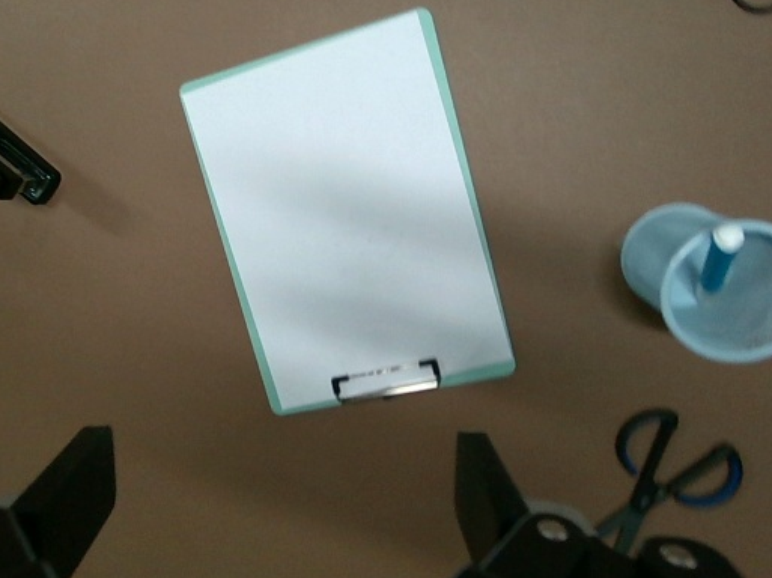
As shown by the wrist cam, the gripper reaches the scissors located at (647,471) in aim by moving down.
The white clipboard located at (349,208) is located 34.1 cm from the end effector's fingertips.
In this image, the scissors located at (647,471) sit on the gripper's right.
Taken left-right from the claw, the blue marker located at (718,256) is located 25.3 cm to the right.
The fingertips would come level with the scissors located at (647,471) after a forward move of 29.3 cm.
The blue marker located at (718,256) appears at a camera distance of 35.6 cm.
